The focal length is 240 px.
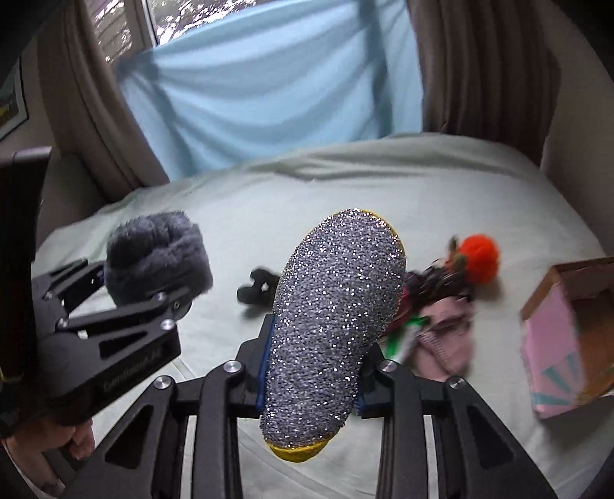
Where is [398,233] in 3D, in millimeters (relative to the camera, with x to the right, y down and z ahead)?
(149, -43, 378)

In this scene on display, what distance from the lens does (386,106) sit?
735 mm

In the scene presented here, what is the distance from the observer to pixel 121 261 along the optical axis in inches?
4.72

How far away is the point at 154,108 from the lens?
2.421ft

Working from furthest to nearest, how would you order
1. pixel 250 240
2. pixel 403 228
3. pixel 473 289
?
1. pixel 250 240
2. pixel 403 228
3. pixel 473 289

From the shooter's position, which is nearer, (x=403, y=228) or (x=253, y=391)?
(x=253, y=391)

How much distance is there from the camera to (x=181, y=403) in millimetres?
61

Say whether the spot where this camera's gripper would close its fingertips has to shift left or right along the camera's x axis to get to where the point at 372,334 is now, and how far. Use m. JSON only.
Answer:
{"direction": "right", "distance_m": 0.021}

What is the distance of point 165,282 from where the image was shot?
13.1 centimetres

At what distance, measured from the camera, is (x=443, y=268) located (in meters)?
0.277

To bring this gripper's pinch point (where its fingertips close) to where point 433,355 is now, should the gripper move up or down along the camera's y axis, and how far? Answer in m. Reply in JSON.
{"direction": "down", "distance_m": 0.067}

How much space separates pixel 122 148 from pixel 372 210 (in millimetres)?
1049

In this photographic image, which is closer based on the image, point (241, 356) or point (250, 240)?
point (241, 356)

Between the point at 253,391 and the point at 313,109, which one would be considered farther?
the point at 313,109

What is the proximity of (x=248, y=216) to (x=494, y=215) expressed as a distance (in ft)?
1.704

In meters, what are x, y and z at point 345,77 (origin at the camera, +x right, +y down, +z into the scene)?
(0.129, -0.658, 0.673)

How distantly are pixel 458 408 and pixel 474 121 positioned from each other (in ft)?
2.811

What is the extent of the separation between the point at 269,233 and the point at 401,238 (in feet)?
0.786

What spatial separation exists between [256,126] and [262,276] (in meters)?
0.759

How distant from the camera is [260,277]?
33.2cm

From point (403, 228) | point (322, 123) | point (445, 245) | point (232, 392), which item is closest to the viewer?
point (232, 392)

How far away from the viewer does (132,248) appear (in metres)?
0.120

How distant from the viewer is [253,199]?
552 millimetres

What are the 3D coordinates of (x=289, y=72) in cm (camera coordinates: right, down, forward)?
(-7.4, -68.0, 66.7)

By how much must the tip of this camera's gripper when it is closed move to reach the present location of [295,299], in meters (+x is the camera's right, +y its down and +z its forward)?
(-0.007, -0.021, -0.039)

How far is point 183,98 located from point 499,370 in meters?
1.224

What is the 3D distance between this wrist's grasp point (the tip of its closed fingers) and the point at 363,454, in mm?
172
